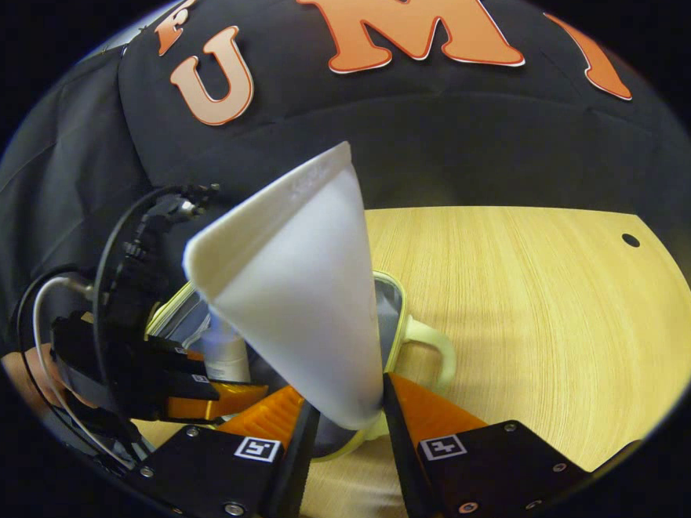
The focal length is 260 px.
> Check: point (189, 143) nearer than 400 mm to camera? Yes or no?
no
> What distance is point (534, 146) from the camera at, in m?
0.332
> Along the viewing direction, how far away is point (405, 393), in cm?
11.1
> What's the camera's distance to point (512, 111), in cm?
29.5
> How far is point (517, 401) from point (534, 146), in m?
0.486
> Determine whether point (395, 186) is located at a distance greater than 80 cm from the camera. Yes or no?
no
